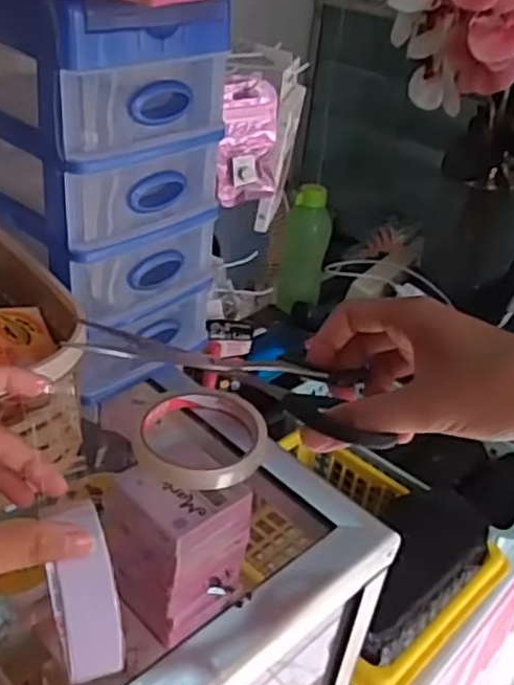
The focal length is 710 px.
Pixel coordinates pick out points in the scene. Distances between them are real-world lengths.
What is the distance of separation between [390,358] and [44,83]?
0.25m

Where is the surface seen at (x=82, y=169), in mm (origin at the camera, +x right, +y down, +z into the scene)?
(-103, -102, 417)

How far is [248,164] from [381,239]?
3.975 ft

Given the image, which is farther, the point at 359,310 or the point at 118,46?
the point at 118,46

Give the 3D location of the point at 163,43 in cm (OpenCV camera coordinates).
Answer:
(-5.5, -17.5, 41.9)

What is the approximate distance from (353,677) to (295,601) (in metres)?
0.18

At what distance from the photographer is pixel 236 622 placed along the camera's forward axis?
1.234 ft

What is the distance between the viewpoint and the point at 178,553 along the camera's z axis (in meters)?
0.49

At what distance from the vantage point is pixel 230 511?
517mm

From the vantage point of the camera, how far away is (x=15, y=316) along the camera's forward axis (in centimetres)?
45.5

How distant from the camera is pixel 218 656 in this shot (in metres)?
0.36

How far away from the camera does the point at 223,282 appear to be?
2.463 ft

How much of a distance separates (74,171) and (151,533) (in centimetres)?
25.9

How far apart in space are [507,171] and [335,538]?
32.16 inches

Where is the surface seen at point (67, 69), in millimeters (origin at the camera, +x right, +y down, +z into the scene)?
(-103, -147, 385)

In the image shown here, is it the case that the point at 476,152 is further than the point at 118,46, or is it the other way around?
the point at 476,152

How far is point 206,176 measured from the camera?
20.02 inches

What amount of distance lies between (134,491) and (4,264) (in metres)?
0.19

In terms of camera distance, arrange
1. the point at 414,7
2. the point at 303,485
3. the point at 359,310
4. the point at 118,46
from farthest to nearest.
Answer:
1. the point at 414,7
2. the point at 303,485
3. the point at 118,46
4. the point at 359,310

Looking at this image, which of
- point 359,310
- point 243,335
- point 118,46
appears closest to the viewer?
point 359,310

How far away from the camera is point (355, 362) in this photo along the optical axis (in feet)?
1.18

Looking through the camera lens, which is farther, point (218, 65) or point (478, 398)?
point (218, 65)

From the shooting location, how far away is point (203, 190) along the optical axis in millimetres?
514
